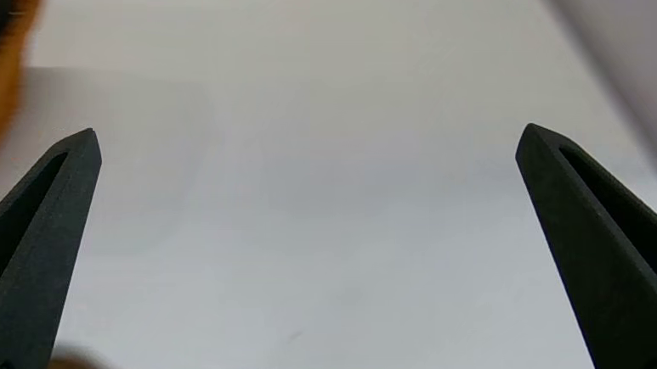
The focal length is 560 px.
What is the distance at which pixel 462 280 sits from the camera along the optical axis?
1.162 ft

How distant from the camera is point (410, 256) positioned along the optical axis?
360 mm

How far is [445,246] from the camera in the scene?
1.216 ft

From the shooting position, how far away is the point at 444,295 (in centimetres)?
34.5

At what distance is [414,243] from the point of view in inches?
14.43

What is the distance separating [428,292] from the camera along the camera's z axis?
343mm

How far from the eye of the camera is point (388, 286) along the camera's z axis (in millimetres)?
340

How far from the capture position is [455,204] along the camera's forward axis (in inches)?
15.69
